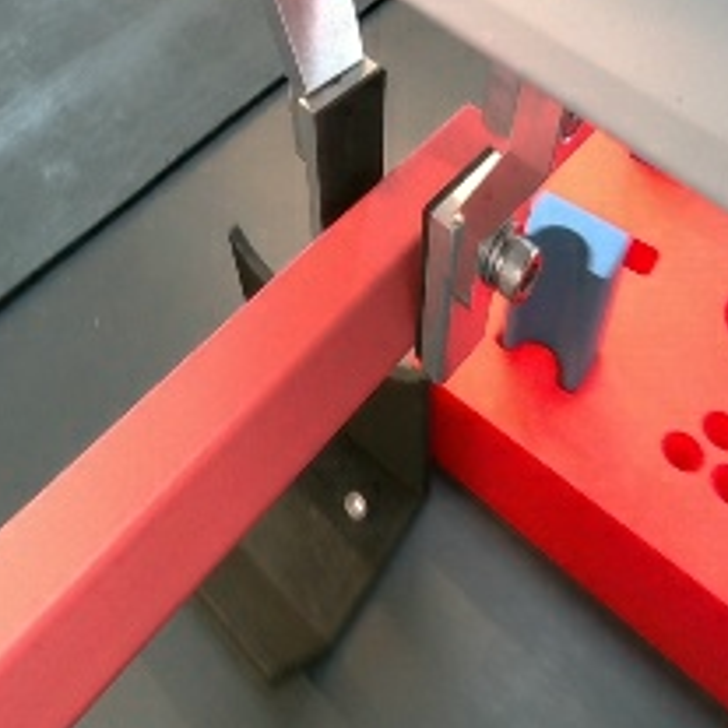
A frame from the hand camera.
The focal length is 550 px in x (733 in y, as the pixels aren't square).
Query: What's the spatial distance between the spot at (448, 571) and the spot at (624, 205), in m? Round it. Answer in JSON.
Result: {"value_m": 0.18}
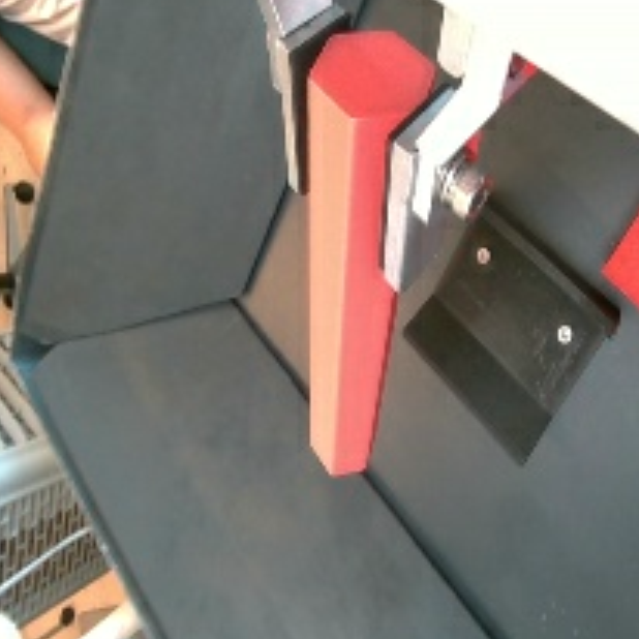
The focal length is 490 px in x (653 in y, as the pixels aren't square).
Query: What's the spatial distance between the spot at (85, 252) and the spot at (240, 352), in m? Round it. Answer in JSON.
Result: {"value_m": 0.17}
